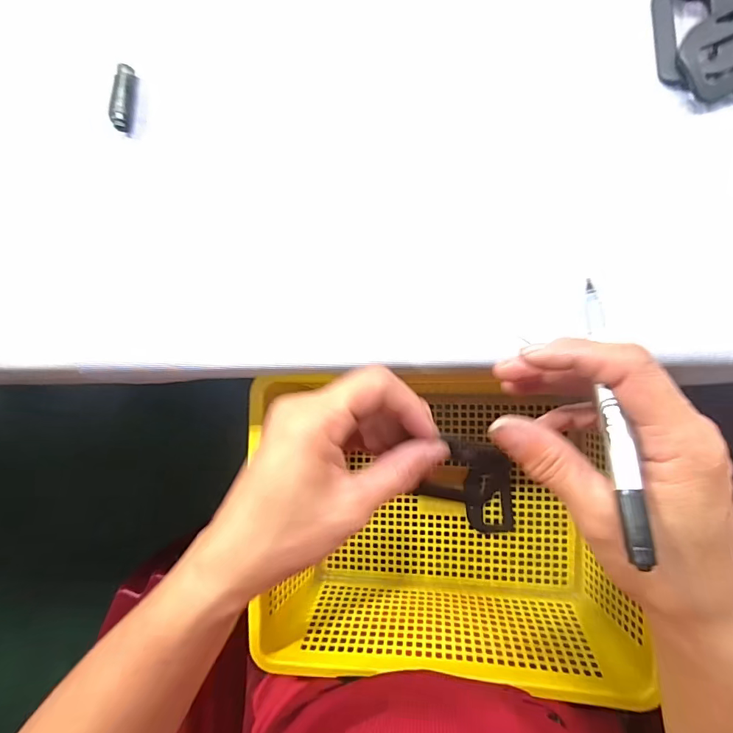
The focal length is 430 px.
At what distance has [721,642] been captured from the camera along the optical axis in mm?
160

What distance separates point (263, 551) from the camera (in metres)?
0.175

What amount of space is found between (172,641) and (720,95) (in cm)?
39.6

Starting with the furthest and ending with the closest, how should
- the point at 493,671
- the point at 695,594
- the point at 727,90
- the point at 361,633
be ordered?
the point at 361,633, the point at 493,671, the point at 727,90, the point at 695,594

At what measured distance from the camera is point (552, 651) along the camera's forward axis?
0.327 metres

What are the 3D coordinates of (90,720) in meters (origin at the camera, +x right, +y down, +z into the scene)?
(-0.129, 0.167, 0.201)

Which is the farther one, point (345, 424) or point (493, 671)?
point (493, 671)

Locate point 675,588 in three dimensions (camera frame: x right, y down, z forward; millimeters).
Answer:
(116, 83, 157)

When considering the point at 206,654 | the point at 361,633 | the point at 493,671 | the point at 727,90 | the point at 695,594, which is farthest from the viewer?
the point at 361,633

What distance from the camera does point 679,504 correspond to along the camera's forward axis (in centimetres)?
15.5

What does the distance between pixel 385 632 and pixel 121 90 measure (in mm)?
439

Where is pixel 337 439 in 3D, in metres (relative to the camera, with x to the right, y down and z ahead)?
(-0.013, 0.032, 0.187)

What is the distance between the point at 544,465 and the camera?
0.570 ft

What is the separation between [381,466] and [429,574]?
0.272m

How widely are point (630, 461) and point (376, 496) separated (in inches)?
4.07

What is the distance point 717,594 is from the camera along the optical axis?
0.157 meters

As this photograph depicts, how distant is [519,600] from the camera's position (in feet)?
1.271

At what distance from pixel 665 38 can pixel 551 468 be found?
0.847 feet

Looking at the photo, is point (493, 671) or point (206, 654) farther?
point (493, 671)

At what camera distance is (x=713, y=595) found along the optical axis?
0.156 metres

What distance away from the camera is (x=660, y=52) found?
0.246 metres

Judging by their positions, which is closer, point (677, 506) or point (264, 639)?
point (677, 506)

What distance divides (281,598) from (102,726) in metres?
0.173
